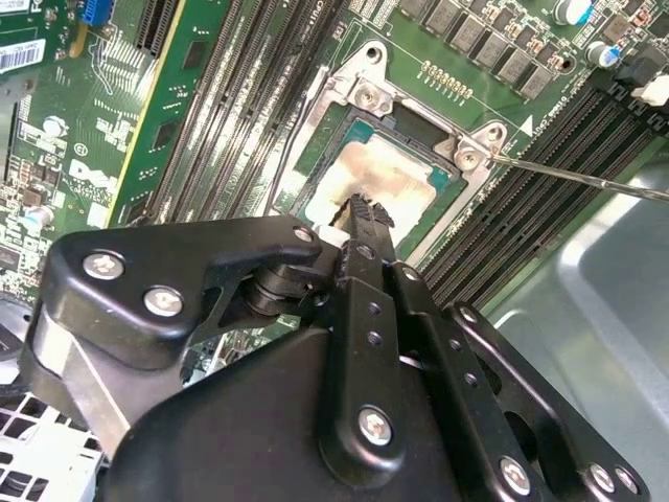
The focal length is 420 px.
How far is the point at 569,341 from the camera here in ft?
0.550

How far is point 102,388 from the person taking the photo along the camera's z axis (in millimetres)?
61

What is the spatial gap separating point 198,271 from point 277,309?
0.034 metres

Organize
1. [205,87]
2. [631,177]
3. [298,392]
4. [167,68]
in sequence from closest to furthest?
[298,392]
[167,68]
[205,87]
[631,177]

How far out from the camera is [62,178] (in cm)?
17.1

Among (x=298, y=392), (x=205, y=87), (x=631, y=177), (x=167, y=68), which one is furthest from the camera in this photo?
(x=631, y=177)

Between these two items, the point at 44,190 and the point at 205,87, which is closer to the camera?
the point at 205,87

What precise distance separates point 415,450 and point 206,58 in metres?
0.133

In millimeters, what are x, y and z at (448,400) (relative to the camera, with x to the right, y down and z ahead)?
(22, 29, 78)

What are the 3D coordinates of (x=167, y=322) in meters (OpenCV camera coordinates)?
(-0.026, 0.012, 0.066)

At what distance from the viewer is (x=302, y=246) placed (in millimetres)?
109

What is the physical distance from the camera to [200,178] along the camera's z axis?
0.553 ft

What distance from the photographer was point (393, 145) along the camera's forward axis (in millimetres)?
157

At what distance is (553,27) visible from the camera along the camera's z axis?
0.456 ft

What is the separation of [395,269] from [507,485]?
0.073m

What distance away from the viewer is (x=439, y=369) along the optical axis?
85 millimetres

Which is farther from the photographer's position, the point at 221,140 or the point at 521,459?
the point at 221,140

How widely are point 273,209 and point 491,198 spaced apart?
0.304 ft

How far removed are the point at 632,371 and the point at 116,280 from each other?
0.162 meters

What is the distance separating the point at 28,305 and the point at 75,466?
0.093m

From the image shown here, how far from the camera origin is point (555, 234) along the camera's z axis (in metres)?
0.183

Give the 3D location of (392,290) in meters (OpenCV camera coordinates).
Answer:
(0.017, 0.012, 0.119)

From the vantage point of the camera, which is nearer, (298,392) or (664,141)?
(298,392)
